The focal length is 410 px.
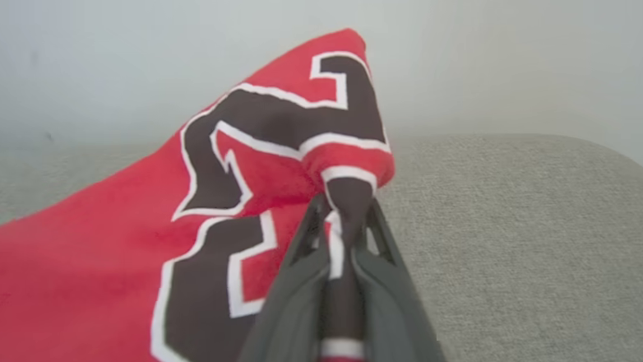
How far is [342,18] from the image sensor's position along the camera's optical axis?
1.141ft

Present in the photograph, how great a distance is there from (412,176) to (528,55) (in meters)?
0.22

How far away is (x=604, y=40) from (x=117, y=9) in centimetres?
43.5

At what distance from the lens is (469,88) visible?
1.281 feet

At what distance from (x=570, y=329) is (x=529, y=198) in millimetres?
89

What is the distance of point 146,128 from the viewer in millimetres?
414

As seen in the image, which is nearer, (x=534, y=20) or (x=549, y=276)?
(x=549, y=276)

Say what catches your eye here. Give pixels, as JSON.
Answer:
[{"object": "garment", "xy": [79, 295]}]

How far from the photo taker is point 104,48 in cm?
36.3

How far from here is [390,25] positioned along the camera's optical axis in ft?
1.15

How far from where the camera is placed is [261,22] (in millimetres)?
350

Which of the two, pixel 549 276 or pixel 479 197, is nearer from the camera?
pixel 549 276

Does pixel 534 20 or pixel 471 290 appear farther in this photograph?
pixel 534 20

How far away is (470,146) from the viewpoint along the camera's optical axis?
28.5 cm

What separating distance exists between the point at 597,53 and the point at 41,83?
1.713 feet

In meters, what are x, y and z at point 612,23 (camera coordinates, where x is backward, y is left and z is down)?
(-0.348, -0.269, -0.147)

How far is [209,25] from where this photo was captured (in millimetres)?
351

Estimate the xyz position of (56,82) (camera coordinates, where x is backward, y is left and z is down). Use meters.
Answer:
(-0.383, 0.240, -0.089)
